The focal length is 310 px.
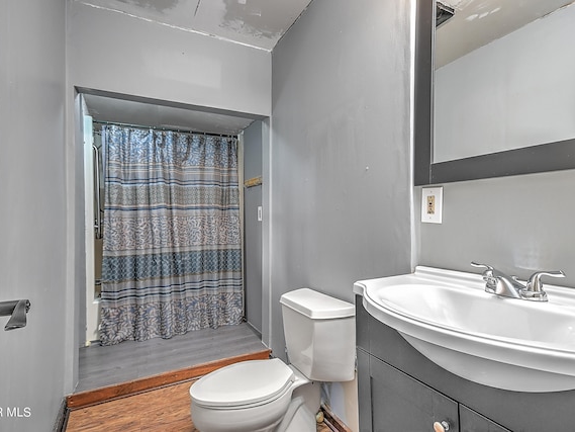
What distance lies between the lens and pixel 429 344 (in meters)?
0.65

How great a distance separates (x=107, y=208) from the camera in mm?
2807

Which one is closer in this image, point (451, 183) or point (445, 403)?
point (445, 403)

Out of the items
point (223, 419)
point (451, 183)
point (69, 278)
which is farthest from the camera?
point (69, 278)

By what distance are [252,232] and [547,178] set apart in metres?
2.47

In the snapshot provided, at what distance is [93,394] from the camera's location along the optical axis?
6.33 feet

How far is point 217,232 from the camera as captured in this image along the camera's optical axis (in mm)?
3195

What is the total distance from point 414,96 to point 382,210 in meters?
0.47

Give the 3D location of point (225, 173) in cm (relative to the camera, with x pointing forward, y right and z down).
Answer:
(323, -62, -43)

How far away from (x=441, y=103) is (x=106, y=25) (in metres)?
2.00

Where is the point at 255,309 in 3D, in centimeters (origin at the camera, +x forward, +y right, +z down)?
(298, -30, 88)

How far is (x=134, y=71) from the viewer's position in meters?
2.01

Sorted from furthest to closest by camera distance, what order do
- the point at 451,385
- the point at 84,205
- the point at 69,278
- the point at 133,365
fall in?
the point at 84,205, the point at 133,365, the point at 69,278, the point at 451,385

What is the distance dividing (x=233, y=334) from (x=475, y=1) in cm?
281

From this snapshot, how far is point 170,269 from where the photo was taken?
2990mm

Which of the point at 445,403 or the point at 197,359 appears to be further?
the point at 197,359

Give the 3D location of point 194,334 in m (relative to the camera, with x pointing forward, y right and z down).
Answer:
(2.92, -0.85, 1.09)

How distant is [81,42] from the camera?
189 centimetres

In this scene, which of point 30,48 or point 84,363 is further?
point 84,363

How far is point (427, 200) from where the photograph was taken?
118 centimetres

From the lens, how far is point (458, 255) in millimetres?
1073

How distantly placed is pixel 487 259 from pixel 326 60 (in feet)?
4.29

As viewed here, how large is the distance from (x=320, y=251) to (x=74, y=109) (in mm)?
1669
